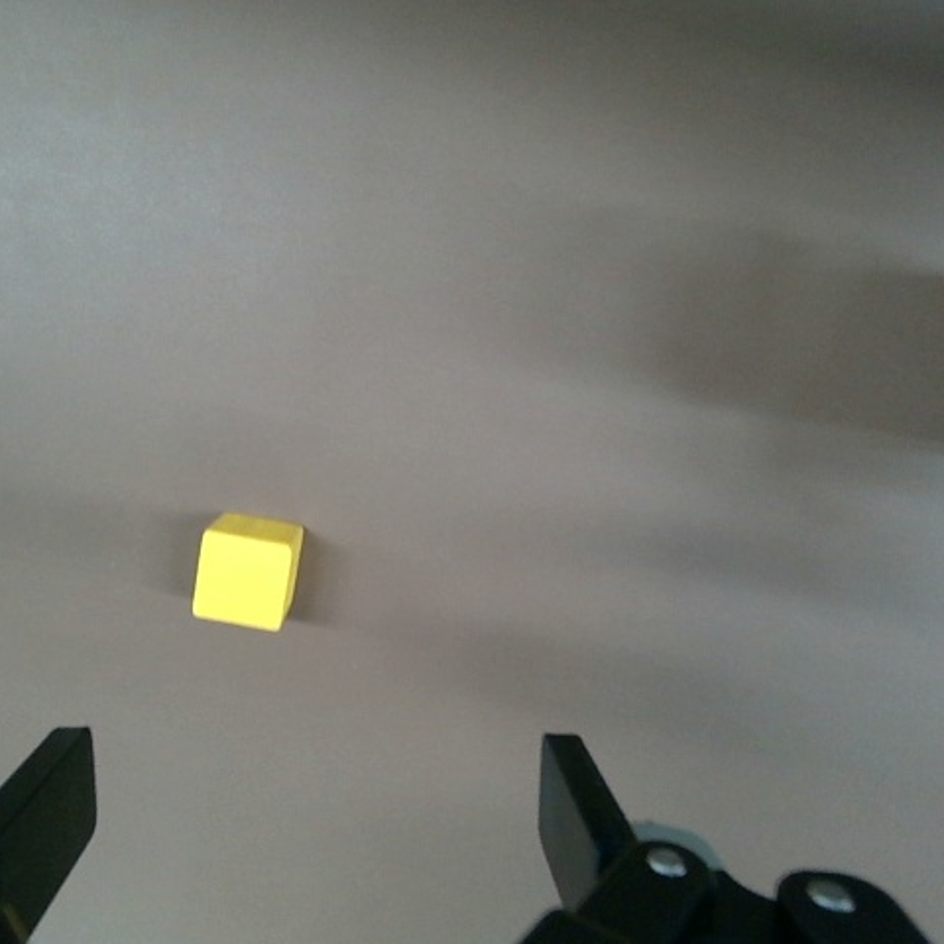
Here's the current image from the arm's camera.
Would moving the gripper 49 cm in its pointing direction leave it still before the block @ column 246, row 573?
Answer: No.
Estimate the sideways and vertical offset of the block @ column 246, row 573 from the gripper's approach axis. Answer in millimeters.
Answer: Left: 56 mm / down: 22 mm.
